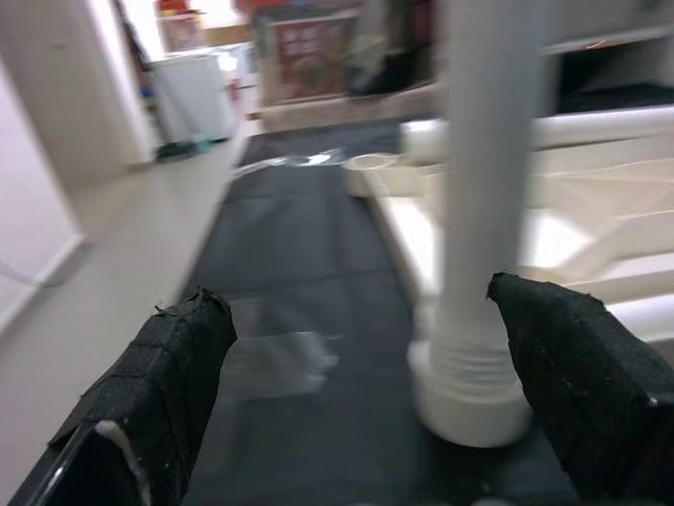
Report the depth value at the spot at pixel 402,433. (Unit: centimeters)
Its depth is about 21.5 centimeters.
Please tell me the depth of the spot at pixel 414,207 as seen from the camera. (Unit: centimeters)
Maybe 41.1 centimeters.
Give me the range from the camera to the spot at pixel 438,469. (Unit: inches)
Around 7.7 inches.
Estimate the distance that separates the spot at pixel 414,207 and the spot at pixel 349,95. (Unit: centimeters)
It comes to 76.3 centimeters.
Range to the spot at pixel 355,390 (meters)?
The camera is 0.243 meters from the spot at pixel 355,390.
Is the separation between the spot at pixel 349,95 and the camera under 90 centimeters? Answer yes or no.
no
